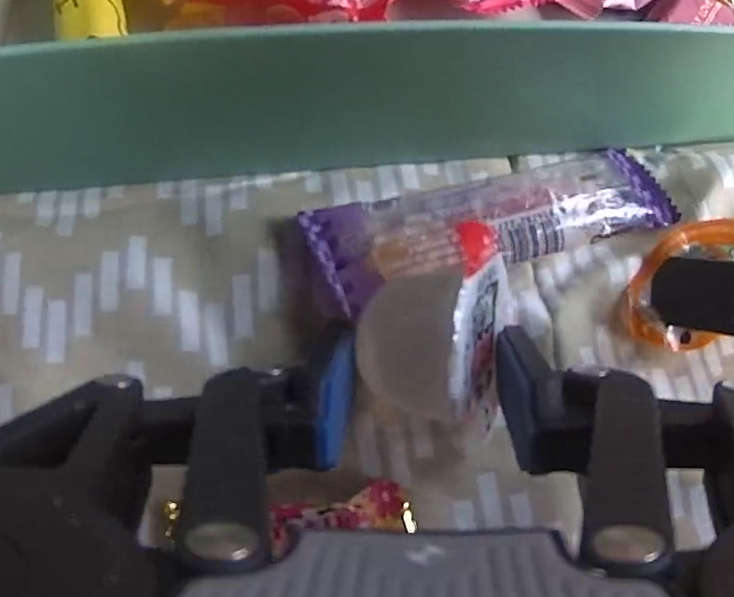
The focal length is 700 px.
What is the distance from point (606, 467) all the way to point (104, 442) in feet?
0.202

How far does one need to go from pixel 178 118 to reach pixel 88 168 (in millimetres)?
33

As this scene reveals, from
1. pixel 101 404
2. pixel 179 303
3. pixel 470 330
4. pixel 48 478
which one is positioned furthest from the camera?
pixel 179 303

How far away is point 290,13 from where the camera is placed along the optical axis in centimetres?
18.4

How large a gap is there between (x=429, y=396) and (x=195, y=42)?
0.292ft

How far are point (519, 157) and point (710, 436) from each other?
0.131 m

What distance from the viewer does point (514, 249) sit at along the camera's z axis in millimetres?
187

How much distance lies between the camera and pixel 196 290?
0.580ft

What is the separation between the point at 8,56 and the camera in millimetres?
132

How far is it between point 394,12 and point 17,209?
133 millimetres

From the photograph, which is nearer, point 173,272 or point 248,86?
point 248,86

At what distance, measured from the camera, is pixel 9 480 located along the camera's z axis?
7.0 cm

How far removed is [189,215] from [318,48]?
0.206 feet

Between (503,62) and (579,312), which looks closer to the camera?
(503,62)

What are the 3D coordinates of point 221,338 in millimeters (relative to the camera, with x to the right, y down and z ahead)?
(-37, 11, 173)

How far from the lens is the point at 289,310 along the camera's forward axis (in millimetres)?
177

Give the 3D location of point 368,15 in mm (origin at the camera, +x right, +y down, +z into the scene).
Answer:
(0, -77, 180)

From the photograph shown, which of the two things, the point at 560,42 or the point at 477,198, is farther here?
the point at 477,198

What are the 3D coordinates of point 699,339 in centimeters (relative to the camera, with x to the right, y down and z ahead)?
(9.4, 1.4, 18.3)

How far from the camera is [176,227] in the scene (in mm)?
183

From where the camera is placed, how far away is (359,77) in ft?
0.521

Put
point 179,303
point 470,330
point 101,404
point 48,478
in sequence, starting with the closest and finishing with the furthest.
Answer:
point 48,478 → point 101,404 → point 470,330 → point 179,303

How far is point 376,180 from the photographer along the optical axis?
19.5 centimetres
